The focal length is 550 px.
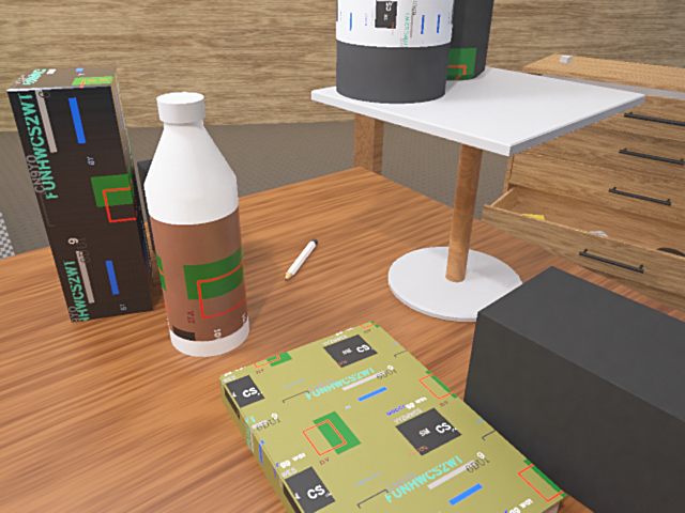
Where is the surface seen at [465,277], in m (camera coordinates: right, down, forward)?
(0.117, 0.020, 0.529)

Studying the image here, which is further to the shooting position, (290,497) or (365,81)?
(365,81)

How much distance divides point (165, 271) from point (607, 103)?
35.6 centimetres

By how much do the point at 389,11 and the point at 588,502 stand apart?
33.6cm

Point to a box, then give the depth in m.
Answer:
(86, 188), 0.424 m

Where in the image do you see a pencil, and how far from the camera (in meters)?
[301,259], 0.562 meters

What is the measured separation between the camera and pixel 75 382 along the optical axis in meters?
0.411

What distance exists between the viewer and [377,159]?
227.0cm

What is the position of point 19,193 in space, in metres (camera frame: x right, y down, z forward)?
(-1.329, -0.258, 2.282)

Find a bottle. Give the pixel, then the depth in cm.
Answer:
(197,232), 38.5 cm

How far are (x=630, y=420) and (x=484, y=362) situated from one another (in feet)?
0.292

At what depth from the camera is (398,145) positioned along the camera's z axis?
289.5 centimetres

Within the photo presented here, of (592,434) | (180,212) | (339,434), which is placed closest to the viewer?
(592,434)

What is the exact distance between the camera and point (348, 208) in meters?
0.687

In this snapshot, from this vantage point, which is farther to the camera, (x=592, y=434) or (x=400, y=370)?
(x=400, y=370)

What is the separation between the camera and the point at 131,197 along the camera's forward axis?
1.434 ft

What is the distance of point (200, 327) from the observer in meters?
0.424

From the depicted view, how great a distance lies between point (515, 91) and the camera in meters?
0.452

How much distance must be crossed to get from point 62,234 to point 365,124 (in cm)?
189.1

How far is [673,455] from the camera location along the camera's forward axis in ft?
0.890
